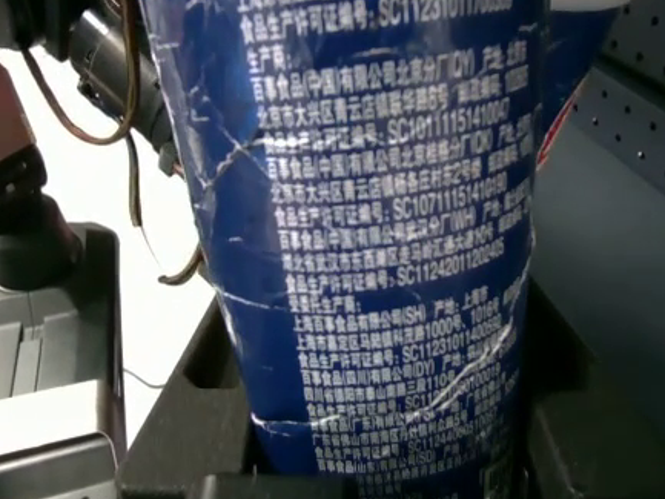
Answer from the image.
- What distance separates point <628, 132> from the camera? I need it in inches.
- 14.4 in
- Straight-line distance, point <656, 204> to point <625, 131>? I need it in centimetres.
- 6.2 cm
